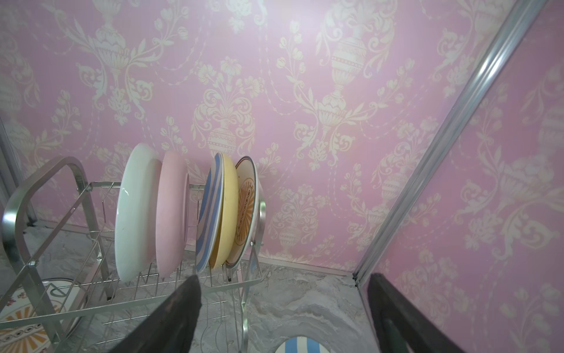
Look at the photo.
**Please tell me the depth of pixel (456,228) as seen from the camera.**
50.0 cm.

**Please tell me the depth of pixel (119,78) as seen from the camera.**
50.2 cm.

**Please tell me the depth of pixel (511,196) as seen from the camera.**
40.5 cm.

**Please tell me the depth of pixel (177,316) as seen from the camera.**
7.8 cm.

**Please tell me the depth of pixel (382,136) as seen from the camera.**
57.3 cm.

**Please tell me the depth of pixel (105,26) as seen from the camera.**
45.5 cm.

